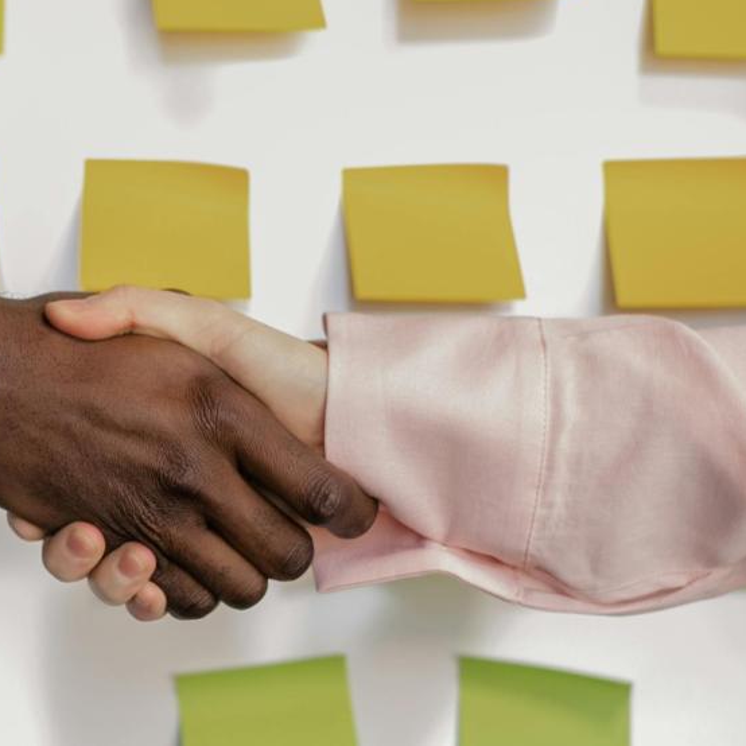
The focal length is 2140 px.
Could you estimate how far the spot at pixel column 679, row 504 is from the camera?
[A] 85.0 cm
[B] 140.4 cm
A
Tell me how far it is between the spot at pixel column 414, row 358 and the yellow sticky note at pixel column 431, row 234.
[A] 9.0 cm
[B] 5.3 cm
A
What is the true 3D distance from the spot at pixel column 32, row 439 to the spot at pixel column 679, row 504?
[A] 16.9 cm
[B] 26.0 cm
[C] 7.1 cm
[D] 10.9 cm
B
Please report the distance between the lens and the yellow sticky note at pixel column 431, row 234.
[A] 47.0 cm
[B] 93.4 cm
B
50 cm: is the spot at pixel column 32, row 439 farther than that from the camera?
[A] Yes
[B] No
A
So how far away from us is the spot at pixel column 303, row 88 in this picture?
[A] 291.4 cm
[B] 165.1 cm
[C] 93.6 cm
C
